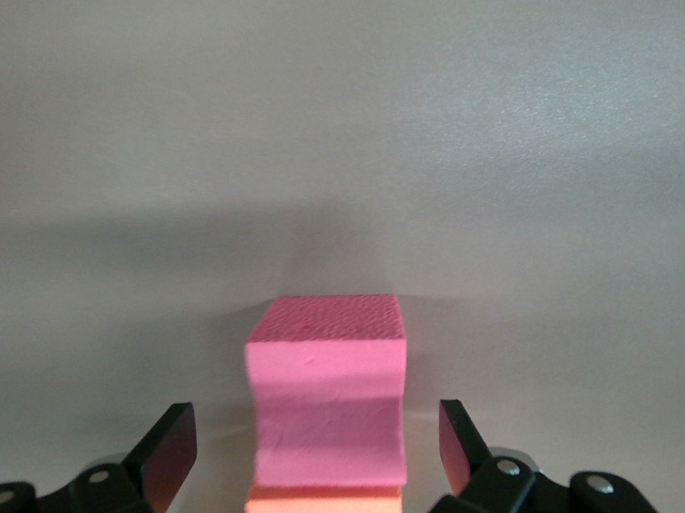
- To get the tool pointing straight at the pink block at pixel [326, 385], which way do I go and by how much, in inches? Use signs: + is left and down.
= -0.2, -0.6
